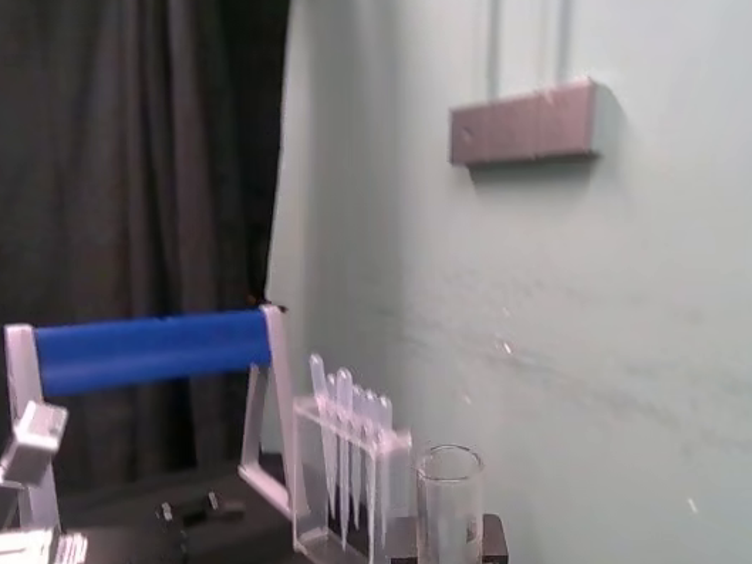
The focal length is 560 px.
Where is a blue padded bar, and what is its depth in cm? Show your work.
Position in the image: (87, 357)
Edges: (39, 362), (268, 341)
Apparent span = √((268 - 39)² + (362 - 341)²) = 230 px
Actual span ≈ 24.5 cm
Depth = focal length × actual span / apparent span = 560 × 24.5 / 230 = 59.7 cm
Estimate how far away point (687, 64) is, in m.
0.660
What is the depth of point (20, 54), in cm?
102.2
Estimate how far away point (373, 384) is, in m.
1.261
